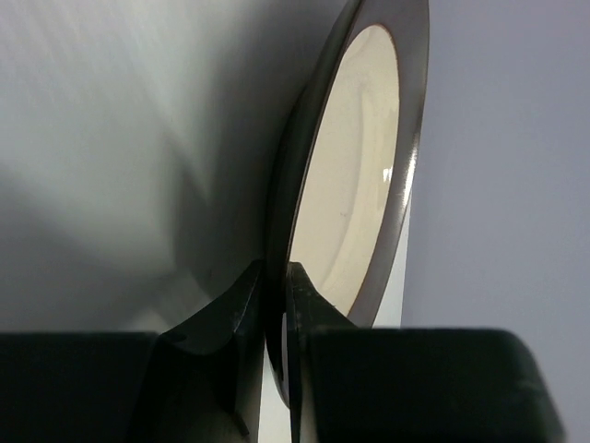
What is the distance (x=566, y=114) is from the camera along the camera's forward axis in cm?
34.3

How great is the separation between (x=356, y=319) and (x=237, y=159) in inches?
6.30

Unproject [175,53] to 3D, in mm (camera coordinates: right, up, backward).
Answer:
(-33, 50, -103)

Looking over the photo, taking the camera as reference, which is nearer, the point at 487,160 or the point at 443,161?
the point at 487,160

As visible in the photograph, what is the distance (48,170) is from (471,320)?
0.670 meters

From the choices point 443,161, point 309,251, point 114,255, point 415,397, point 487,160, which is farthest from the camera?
point 443,161

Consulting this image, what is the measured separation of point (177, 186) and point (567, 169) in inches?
16.52

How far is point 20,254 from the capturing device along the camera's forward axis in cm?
7.9

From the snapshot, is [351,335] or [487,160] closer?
[351,335]

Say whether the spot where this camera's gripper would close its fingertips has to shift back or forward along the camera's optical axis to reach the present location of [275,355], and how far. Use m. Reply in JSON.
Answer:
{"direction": "back", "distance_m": 0.022}

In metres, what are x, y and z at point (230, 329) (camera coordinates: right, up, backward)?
(-0.013, -0.022, -0.079)

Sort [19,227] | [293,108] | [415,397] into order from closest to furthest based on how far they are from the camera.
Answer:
[415,397], [19,227], [293,108]

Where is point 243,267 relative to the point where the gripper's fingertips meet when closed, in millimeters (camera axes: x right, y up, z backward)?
(-16, -1, -14)

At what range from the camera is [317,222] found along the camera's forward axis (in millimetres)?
188

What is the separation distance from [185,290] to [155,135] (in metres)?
0.057

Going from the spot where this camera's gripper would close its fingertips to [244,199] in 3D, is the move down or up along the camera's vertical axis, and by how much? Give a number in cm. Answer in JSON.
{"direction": "up", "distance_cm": 2.8}

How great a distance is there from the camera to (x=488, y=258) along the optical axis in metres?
0.509

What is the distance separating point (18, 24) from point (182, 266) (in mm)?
80

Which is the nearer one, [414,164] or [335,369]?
[335,369]

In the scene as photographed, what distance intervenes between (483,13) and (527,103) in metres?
0.098

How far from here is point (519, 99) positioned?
1.163ft

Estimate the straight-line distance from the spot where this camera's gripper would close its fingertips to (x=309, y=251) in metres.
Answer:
0.040

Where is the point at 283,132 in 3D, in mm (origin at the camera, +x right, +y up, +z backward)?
(-4, 43, -162)

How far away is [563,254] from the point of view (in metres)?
0.442

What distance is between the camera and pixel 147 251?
11.1cm

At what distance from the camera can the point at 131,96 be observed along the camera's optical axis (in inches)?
3.74

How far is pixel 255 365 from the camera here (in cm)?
11.4
